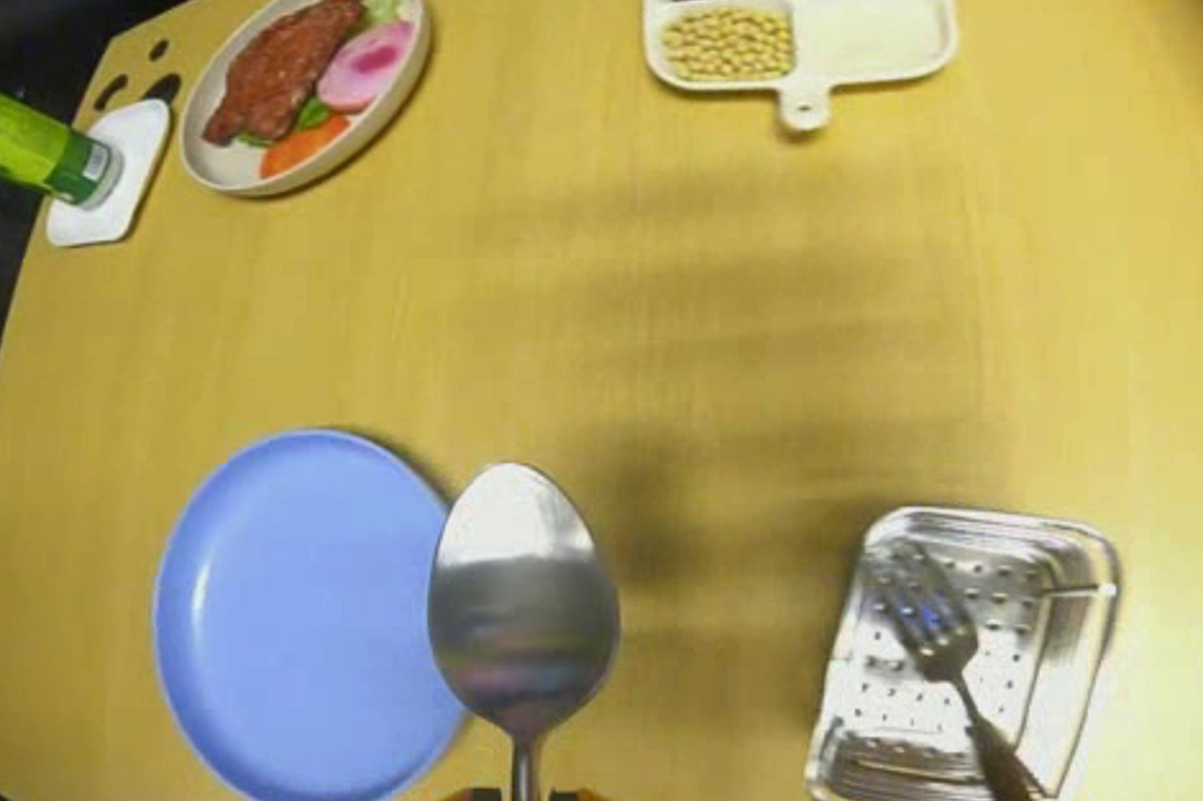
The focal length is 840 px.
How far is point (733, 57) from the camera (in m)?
0.359
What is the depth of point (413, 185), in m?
0.448
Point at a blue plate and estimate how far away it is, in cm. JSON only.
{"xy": [293, 618], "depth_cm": 41.4}
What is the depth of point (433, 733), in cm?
35.9
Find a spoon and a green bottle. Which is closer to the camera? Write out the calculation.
Spoon: pixel (523, 618), depth ≈ 13.8 cm
Green bottle: pixel (11, 136), depth ≈ 49.4 cm
Comparison: 13.8 < 49.4
Closer to the camera: spoon
